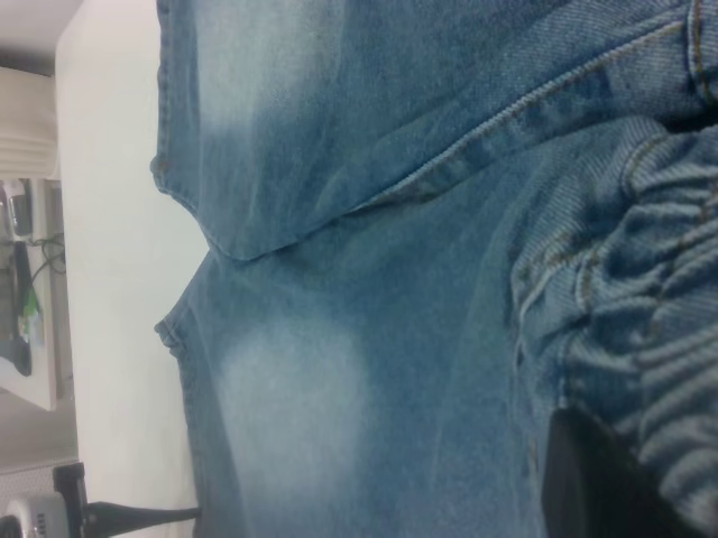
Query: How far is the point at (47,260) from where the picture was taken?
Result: Approx. 159.7 cm
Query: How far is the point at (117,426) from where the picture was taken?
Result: Approx. 70.8 cm
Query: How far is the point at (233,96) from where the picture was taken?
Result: Approx. 38.7 cm
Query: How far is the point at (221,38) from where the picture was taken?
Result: Approx. 39.4 cm
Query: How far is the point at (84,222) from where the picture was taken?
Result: Approx. 77.2 cm
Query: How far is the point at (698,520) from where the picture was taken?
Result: Approx. 10.6 cm
